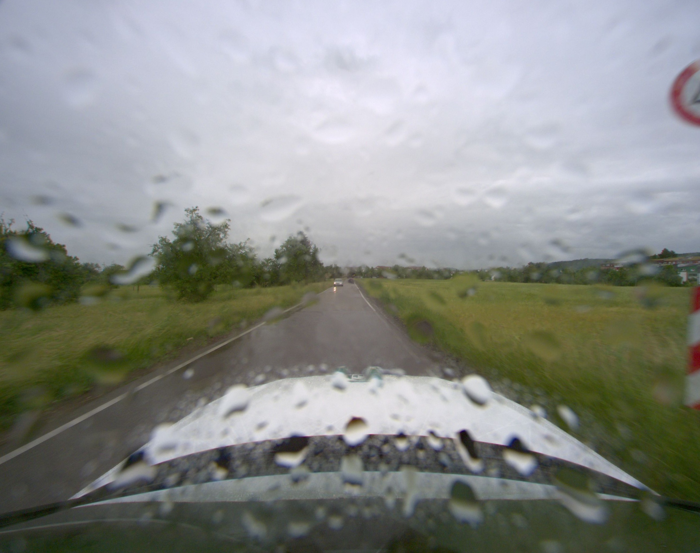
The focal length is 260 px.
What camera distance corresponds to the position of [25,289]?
13.5 meters

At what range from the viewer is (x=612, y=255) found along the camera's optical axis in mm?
2380

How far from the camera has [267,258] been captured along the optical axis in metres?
53.3

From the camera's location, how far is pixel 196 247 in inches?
552

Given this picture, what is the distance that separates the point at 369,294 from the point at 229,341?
58.8ft

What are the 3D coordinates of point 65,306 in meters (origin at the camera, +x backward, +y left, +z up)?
(-13.30, 14.72, -1.57)

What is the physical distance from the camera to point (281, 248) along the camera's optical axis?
4702 cm

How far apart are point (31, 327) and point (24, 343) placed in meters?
2.27

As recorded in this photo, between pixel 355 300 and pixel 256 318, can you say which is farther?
pixel 355 300

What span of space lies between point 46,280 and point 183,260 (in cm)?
726

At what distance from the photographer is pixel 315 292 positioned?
27.6m

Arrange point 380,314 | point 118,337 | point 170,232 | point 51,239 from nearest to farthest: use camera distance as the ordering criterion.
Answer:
point 118,337 < point 380,314 < point 170,232 < point 51,239

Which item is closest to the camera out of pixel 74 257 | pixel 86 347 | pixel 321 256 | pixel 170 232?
pixel 86 347

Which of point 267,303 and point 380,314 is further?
point 267,303

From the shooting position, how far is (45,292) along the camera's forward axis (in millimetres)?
13999

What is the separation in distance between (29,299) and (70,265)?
243 centimetres

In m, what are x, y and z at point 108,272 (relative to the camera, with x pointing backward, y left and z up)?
(-47.76, 45.01, 0.44)

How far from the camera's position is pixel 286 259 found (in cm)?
4666

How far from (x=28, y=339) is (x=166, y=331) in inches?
90.8

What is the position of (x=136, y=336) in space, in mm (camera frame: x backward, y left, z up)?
(-5286, 4403, -1229)

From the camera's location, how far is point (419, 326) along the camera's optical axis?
754cm

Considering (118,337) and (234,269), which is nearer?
(118,337)

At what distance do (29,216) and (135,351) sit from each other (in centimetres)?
1737
